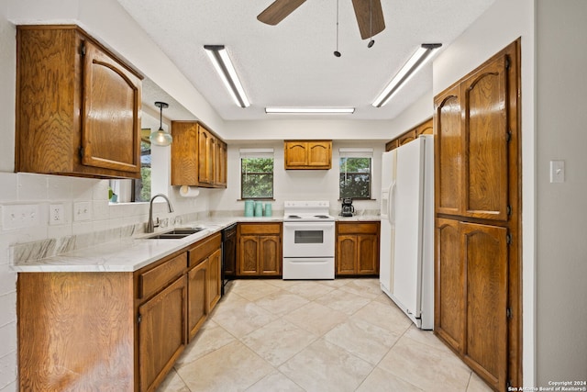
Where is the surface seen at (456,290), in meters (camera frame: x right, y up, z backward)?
(1.28, -0.74, -1.89)

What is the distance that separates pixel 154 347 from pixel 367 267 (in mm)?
2940

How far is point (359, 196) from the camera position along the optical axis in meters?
4.31

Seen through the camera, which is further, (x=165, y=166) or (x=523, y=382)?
(x=165, y=166)

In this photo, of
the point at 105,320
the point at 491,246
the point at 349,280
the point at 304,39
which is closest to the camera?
the point at 105,320

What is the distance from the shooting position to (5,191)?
3.93ft

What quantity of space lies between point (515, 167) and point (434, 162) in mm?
786

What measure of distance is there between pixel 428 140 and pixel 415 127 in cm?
112

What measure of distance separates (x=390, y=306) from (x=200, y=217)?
9.66 feet

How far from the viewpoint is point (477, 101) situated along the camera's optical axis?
1.66 meters

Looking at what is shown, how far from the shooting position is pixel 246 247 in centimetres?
362

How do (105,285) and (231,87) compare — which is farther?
(231,87)

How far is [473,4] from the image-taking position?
157 centimetres

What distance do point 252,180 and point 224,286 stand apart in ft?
6.40

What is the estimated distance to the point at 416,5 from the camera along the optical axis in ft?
5.14

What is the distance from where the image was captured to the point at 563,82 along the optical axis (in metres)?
1.29

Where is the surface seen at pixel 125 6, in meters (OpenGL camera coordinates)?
(-1.10, 1.24, -1.57)

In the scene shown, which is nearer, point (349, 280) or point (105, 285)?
point (105, 285)

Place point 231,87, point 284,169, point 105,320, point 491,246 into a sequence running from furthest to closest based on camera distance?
point 284,169, point 231,87, point 491,246, point 105,320

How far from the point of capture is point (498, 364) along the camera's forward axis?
1.49 meters

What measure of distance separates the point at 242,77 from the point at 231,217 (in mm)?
2344

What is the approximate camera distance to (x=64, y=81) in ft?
4.14

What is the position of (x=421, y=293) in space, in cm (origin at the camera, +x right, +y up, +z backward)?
(120, -91, -225)
